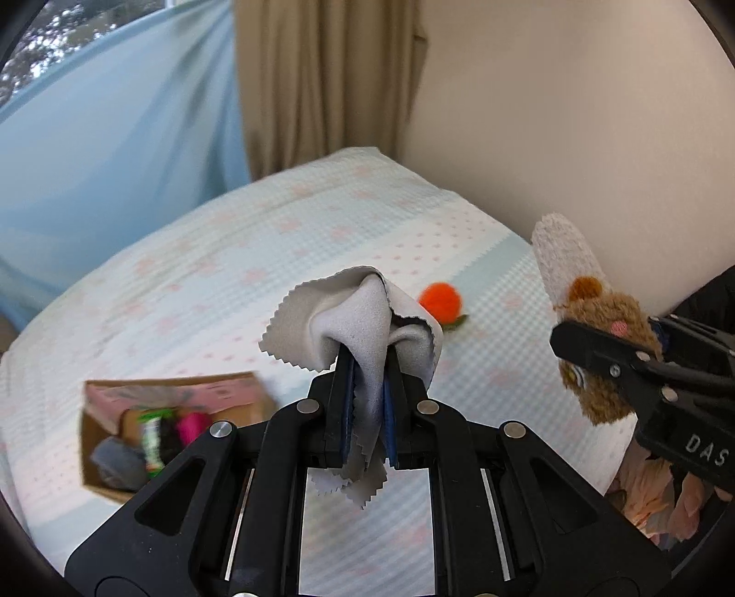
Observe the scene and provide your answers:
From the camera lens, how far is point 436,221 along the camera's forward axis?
0.706m

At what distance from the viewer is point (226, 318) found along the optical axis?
51.0 centimetres

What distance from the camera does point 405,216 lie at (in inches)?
27.91

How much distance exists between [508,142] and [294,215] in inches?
25.84

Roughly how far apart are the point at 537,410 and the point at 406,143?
1.012 m

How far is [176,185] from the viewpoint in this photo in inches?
28.76

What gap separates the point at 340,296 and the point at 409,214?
0.623 meters

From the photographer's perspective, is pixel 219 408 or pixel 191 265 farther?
pixel 191 265

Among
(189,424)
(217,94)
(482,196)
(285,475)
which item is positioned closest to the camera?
(285,475)

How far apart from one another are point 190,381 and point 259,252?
369 mm

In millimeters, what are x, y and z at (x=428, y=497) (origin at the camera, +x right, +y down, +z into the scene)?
(89, 304, 321)

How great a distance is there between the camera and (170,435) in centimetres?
29.6

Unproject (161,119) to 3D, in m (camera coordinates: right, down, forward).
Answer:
(-0.606, -0.497, 0.557)

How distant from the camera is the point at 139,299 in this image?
18.98 inches

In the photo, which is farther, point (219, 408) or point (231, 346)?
point (231, 346)

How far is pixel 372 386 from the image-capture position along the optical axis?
0.340ft

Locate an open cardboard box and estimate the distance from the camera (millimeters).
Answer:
(166,427), 302 millimeters

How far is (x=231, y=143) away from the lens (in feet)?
2.547
